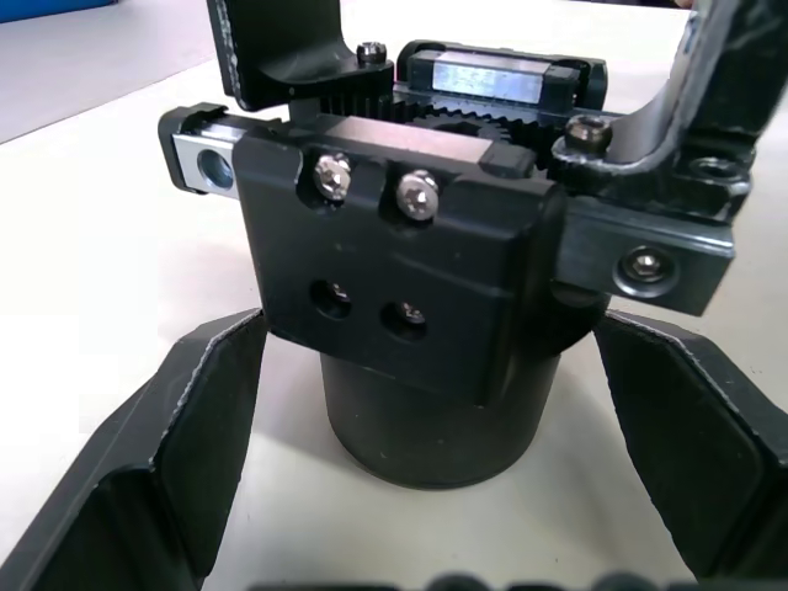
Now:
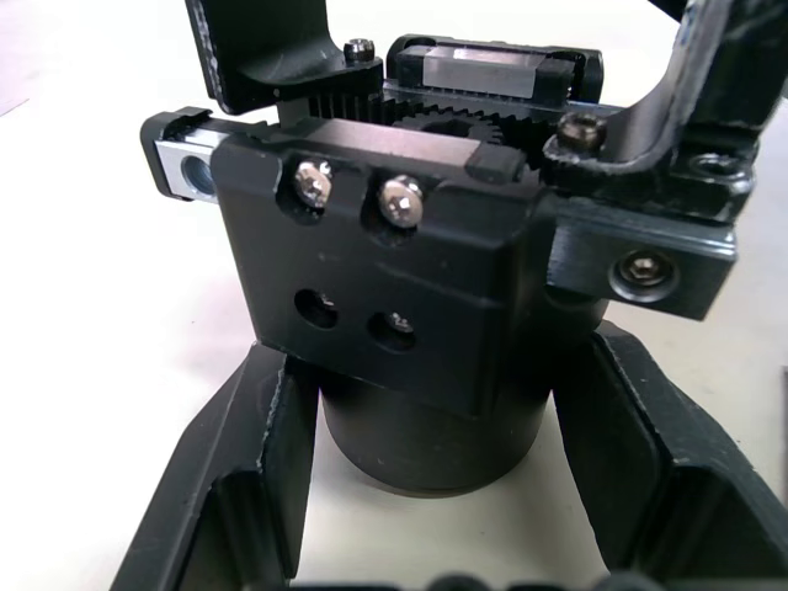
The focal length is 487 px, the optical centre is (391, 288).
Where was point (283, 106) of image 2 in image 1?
[296, 105]
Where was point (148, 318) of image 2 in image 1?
[192, 277]
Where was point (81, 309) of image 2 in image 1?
[144, 260]
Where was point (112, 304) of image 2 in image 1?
[168, 260]
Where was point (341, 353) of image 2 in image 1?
moved
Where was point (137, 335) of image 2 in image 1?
[178, 289]
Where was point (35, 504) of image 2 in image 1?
[58, 406]
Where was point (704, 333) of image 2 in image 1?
hidden
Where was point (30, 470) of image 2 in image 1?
[64, 379]
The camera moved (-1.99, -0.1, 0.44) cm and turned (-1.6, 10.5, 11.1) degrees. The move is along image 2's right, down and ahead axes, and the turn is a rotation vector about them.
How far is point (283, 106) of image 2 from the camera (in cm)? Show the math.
In image 1: (296, 105)
Lens distortion: small
Without the rotation = (296, 105) rotated by (1.6, -10.5, -11.1) degrees = (159, 110)
Shift in x = 159 − 283 = -124 px
Pixels from centre = 159 − 391 = -232 px
Depth = (focal length × move right − pixels from centre × move ahead) ÷ shift = (487 × (-1.99) − (-232) × 0.44) ÷ (-124) = (-969.13 − (-102.08)) ÷ (-124) = -867.05 ÷ (-124) = 7.0 cm
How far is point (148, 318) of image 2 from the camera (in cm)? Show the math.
In image 1: (192, 277)
Lens distortion: small
Without the rotation = (192, 277) rotated by (1.6, -10.5, -11.1) degrees = (79, 313)
Shift in x = 79 − 148 = -69 px
Pixels from centre = 79 − 391 = -312 px
Depth = (focal length × move right − pixels from centre × move ahead) ÷ shift = (487 × (-1.99) − (-312) × 0.44) ÷ (-69) = (-969.13 − (-137.28)) ÷ (-69) = -831.85 ÷ (-69) = 12.1 cm
